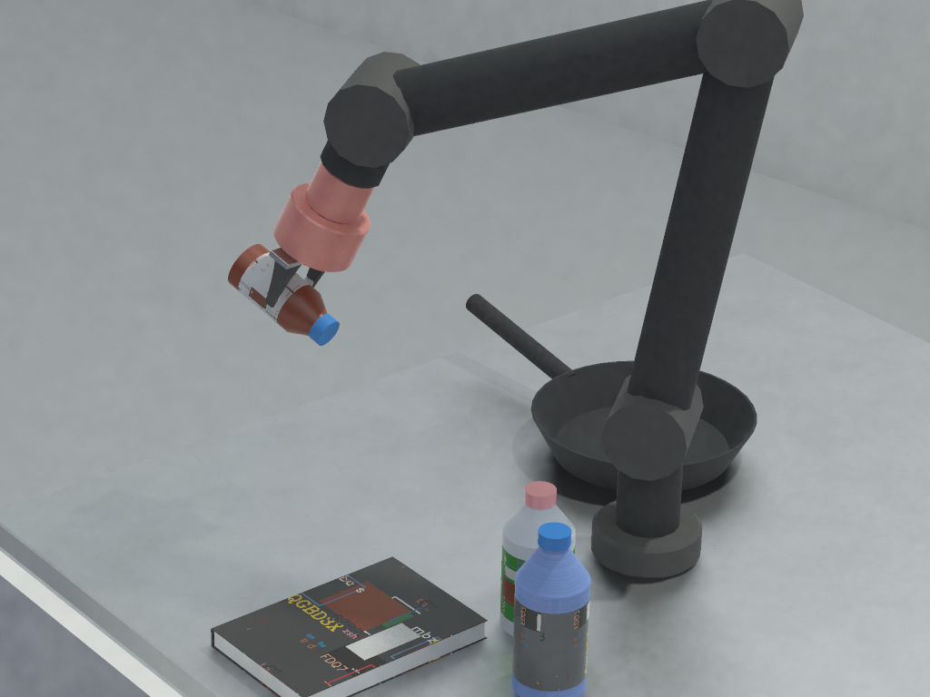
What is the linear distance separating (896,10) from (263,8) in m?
1.788

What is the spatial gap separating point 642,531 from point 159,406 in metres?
2.183

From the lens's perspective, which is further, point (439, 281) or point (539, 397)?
point (439, 281)

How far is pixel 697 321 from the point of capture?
2.631 m

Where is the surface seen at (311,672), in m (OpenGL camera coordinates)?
(-0.140, -0.296, -2.542)

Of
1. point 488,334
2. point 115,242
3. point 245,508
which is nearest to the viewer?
point 245,508

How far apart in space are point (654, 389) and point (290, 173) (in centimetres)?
312.9

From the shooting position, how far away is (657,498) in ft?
8.928

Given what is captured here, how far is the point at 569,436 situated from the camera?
299.0 cm

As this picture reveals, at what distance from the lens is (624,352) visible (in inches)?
125.18

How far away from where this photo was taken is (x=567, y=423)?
3.015 metres

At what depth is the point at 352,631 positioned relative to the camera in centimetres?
260.4

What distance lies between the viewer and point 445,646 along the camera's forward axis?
8.544ft

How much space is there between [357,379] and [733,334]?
69.06 inches

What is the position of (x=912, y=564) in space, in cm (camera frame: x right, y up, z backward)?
(44.5, -21.6, -277.2)

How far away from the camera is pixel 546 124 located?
19.648 feet

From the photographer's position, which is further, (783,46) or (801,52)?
(801,52)
